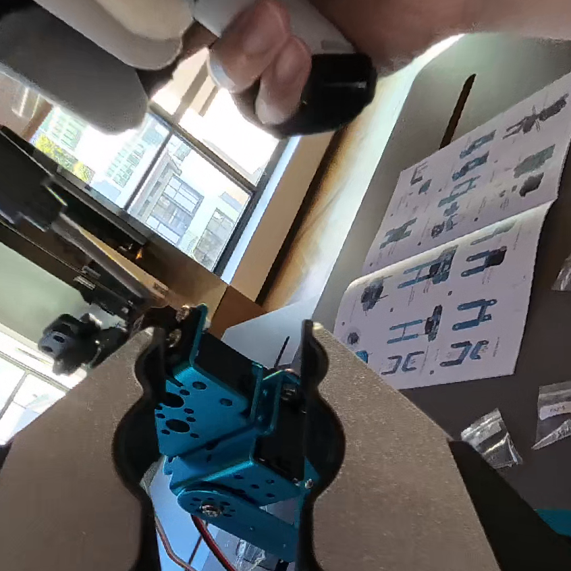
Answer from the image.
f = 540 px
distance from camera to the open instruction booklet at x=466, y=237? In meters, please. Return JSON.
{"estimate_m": 0.664}
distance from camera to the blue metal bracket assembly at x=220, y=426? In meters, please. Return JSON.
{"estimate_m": 0.165}
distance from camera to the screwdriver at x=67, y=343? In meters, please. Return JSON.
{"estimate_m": 0.168}
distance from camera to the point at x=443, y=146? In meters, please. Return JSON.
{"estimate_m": 0.868}
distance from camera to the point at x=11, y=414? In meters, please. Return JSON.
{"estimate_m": 3.191}
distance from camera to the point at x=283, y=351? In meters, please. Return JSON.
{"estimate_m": 1.813}
